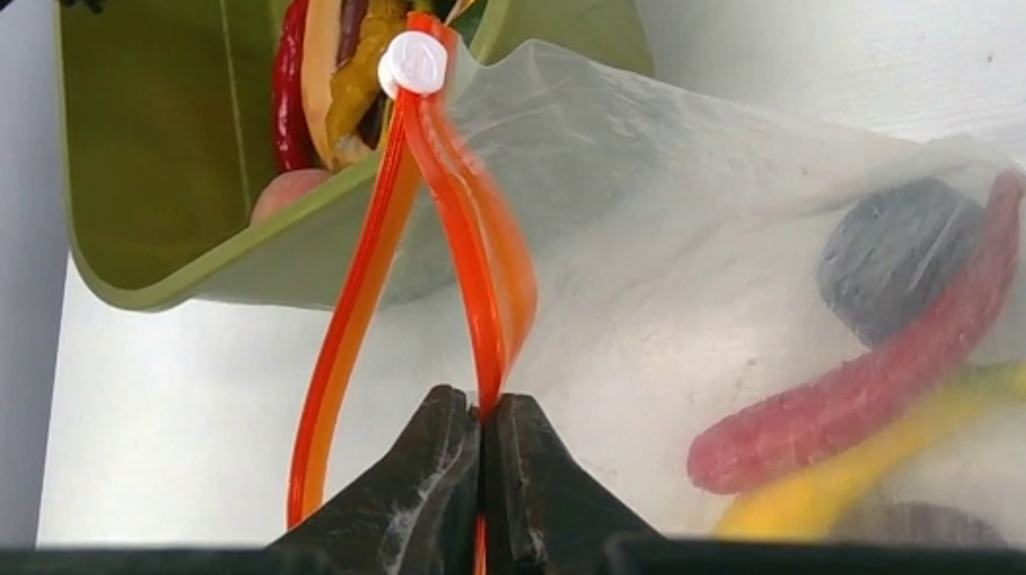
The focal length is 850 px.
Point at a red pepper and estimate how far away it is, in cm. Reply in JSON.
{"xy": [805, 423], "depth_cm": 34.8}
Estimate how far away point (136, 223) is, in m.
0.432
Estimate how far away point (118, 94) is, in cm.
46.2
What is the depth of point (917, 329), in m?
0.333
